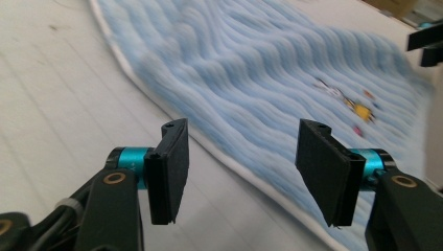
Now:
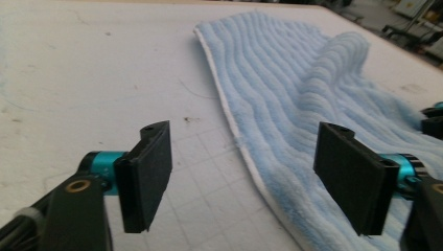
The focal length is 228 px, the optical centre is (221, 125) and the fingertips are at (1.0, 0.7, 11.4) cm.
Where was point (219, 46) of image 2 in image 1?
out of view
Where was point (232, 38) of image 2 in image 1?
out of view
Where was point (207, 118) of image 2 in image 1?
[79, 27]
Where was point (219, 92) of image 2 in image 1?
[92, 2]
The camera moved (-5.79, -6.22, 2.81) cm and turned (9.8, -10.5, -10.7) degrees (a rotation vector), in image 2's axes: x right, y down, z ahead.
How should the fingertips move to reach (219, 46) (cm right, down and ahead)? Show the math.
Same point in image 1: out of view, so can't triangulate
Depth by eye ≈ 26.1 cm
Right of the camera = (x − centre x) × depth ÷ focal length = (219 − 221) × 26.1 ÷ 228 = -0.2 cm
Down from the camera = (y − centre y) × depth ÷ focal length = (46 − 125) × 26.1 ÷ 228 = -9.0 cm
Offset = (right, down, depth) − fingertips = (-0.2, -9.0, 26.1) − (1.0, 0.7, 11.4) = (-1.2, -9.7, 14.7) cm
Between the fingers? no
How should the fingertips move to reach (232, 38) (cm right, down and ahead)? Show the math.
Same point in image 1: out of view, so can't triangulate
Depth by eye ≈ 28.0 cm
Right of the camera = (x − centre x) × depth ÷ focal length = (232 − 221) × 28.0 ÷ 228 = 1.4 cm
Down from the camera = (y − centre y) × depth ÷ focal length = (38 − 125) × 28.0 ÷ 228 = -10.7 cm
Offset = (right, down, depth) − fingertips = (1.4, -10.7, 28.0) − (1.0, 0.7, 11.4) = (0.4, -11.4, 16.6) cm
Between the fingers? no
